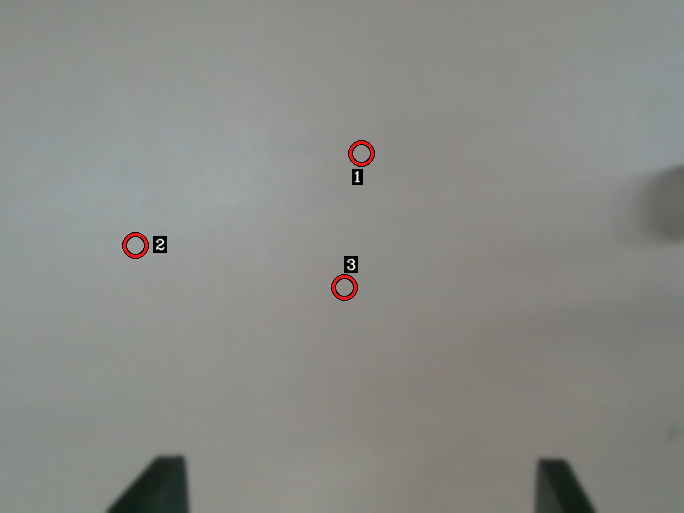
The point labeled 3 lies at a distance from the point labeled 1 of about fourteen centimetres.
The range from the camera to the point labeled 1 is sixty-two centimetres.
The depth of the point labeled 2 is sixty-five centimetres.
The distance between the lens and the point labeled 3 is sixty-four centimetres.
